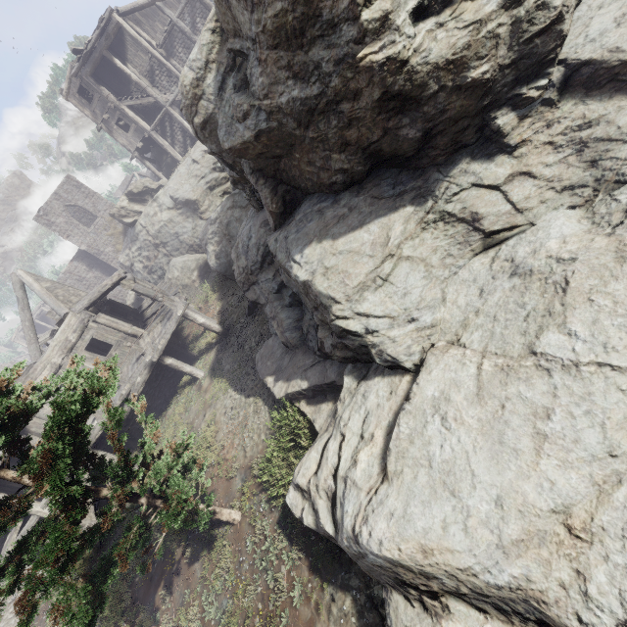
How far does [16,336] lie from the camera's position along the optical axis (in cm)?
5175

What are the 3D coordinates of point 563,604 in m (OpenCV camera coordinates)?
(2.25, 2.61, 2.81)

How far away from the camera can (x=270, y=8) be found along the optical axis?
4.04m

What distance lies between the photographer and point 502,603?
10.4 ft

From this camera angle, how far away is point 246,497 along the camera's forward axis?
8.27m

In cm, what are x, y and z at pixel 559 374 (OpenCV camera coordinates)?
(262, 65, 334)

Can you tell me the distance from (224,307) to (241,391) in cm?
688

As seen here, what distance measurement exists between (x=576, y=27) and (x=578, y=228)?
277 cm

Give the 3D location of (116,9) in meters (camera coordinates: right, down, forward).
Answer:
(-13.97, -21.53, 22.19)

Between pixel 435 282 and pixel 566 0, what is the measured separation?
3.69 meters

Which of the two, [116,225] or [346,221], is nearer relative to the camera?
[346,221]

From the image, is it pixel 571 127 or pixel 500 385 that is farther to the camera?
pixel 571 127

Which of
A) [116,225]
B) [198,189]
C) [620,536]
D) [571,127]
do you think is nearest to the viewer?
[620,536]

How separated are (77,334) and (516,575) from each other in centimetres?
1654

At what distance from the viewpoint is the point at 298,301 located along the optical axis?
8758mm

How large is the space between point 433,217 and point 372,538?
4.68m

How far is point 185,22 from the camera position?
23.5 metres

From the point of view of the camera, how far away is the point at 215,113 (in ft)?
20.0

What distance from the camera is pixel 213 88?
233 inches

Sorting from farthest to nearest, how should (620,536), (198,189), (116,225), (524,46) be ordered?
(116,225) → (198,189) → (524,46) → (620,536)

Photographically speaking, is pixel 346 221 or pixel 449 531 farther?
pixel 346 221

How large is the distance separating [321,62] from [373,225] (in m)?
2.42

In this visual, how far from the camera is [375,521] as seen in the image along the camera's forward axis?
3.75m
